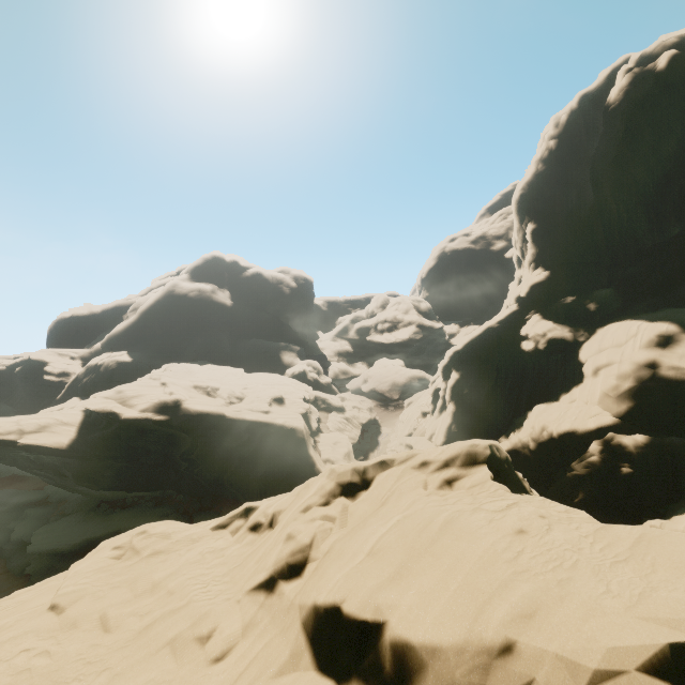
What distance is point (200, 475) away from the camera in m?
36.8

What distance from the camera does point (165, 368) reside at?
164 ft

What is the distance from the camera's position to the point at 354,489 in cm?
1221

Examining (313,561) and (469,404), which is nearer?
(313,561)

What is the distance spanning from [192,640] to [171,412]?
31283 mm

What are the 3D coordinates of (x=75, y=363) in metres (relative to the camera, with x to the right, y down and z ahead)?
(-50.14, 3.92, 64.31)

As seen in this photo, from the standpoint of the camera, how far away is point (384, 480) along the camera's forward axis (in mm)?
12016

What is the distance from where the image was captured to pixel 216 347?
224 ft

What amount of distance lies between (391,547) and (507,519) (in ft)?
9.39

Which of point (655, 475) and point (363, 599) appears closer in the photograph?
point (363, 599)

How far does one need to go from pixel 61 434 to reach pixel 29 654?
100 feet

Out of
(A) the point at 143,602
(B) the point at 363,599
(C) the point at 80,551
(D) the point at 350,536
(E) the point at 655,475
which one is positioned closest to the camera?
(B) the point at 363,599

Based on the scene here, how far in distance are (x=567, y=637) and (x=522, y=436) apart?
27.2 m

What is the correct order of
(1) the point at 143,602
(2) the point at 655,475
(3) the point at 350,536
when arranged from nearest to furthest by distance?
1. (3) the point at 350,536
2. (1) the point at 143,602
3. (2) the point at 655,475

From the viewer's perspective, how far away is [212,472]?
36.9m

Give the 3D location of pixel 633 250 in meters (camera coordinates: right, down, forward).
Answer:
(29.30, -9.23, 34.53)

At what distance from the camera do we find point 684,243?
3073 centimetres

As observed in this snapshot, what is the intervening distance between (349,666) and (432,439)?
35825mm

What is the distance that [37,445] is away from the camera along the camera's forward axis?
31.4 metres

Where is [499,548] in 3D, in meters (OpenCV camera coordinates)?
(3.26, 4.28, 7.11)

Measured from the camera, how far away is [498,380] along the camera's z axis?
1399 inches

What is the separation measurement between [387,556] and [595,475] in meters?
23.2

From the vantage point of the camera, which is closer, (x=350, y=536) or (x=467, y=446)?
(x=350, y=536)
